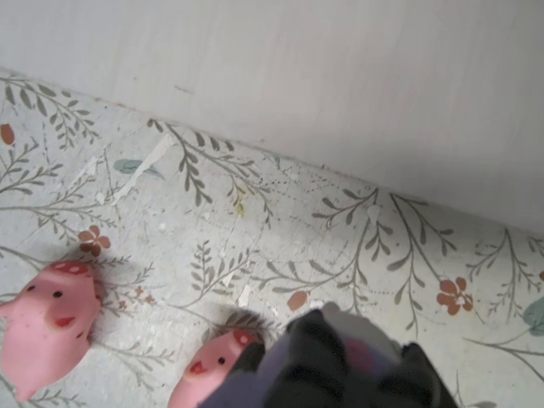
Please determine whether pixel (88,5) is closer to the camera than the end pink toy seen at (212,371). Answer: Yes.
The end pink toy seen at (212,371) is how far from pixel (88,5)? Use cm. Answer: 13.5 centimeters.
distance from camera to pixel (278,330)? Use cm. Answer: 18.0 centimeters.
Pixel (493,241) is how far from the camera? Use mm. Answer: 161 millimeters.
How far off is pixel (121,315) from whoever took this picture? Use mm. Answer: 190 millimeters.
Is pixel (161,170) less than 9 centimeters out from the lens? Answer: No.
